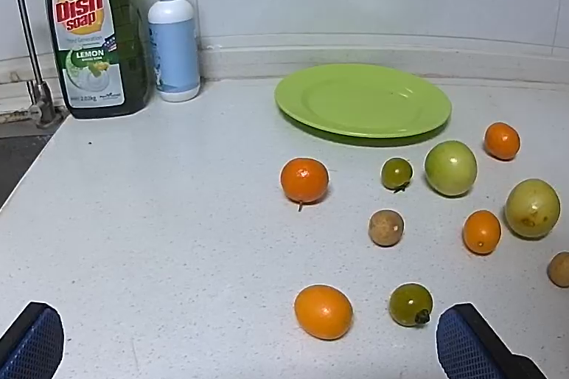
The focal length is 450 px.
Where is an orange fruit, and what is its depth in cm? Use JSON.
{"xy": [322, 307], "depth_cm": 26.4}
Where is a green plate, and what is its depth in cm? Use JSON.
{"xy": [363, 101], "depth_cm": 56.5}
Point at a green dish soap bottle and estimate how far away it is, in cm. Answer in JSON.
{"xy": [97, 28], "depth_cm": 50.1}
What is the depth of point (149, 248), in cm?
35.6
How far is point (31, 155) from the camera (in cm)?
59.4
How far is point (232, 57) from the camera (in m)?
0.645
